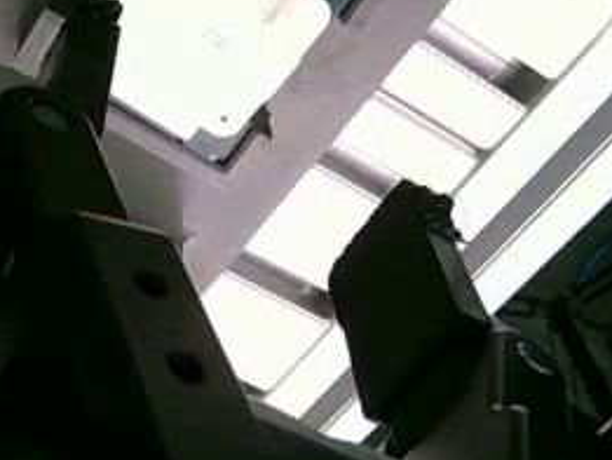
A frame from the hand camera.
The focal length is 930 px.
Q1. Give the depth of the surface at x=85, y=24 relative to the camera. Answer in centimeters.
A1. 13.8 cm

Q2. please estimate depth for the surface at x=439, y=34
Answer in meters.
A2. 0.222 m

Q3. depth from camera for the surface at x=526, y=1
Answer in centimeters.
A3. 21.9 cm

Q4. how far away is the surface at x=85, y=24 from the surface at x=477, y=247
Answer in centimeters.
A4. 14.9 cm

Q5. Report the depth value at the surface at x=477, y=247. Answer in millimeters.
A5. 259 mm

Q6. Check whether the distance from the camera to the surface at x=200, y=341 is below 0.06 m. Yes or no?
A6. no

